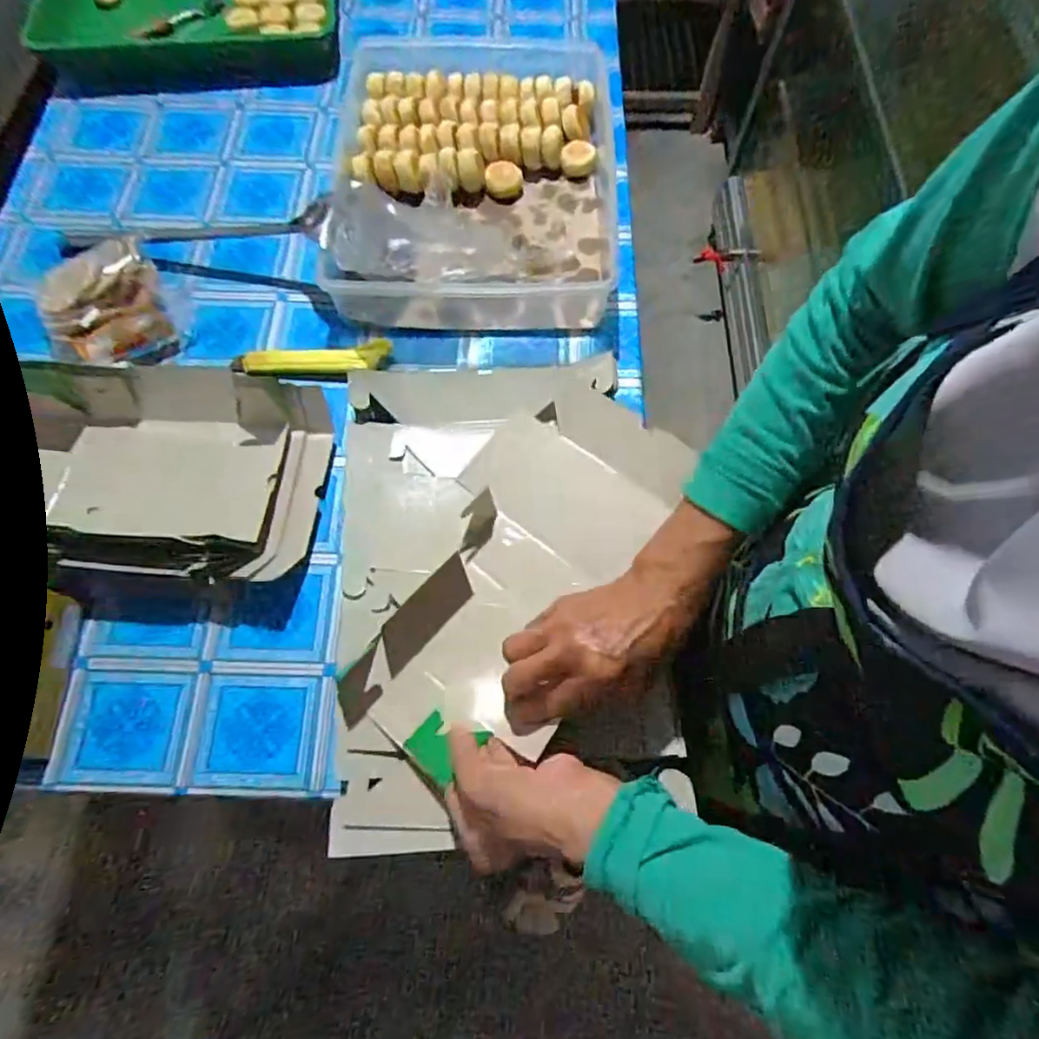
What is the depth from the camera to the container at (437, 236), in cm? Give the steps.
Opposite edges: (332, 186), (616, 186)
Real span parallel to the image plane: about 29.8 cm
Span in the image = 616 - 332 = 284 px
Focal length: about 610 px
Distance from the camera = focal length * real span / span in the image = 610 * 29.8 / 284 = 64.0 cm
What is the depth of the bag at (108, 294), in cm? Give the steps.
Opposite edges: (104, 240), (155, 364)
Real span parallel to the image plane: about 13.0 cm
Span in the image = sqrt((155 - 104)^2 + (364 - 240)^2) = 134 px
Distance from the camera = focal length * real span / span in the image = 610 * 13.0 / 134 = 59.2 cm
